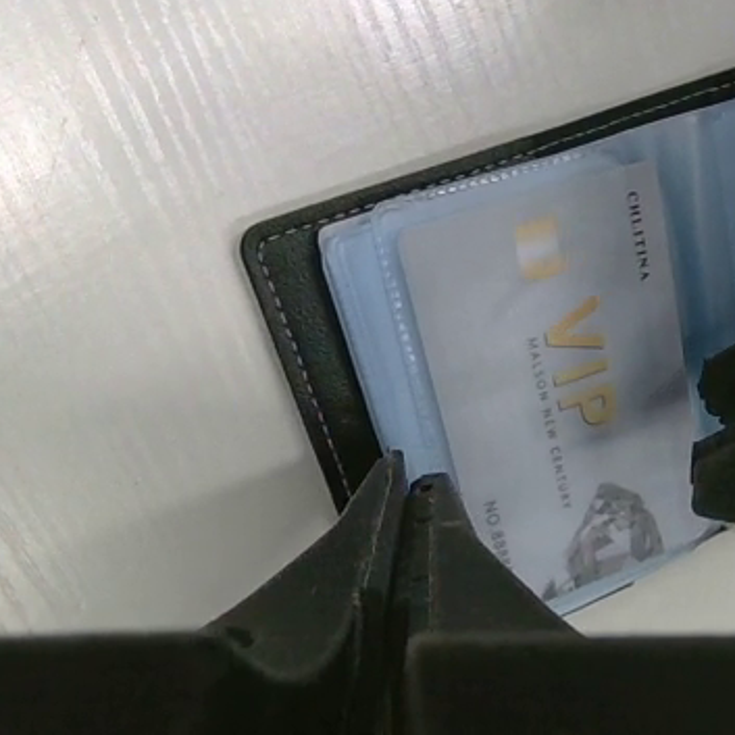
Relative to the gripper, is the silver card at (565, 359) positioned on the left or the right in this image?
right

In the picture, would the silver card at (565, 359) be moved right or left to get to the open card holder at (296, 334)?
left

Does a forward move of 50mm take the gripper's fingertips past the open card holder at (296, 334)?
yes

